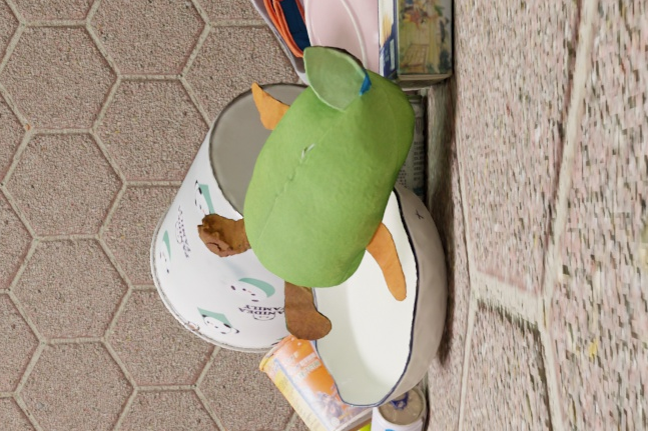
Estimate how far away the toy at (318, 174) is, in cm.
72.9
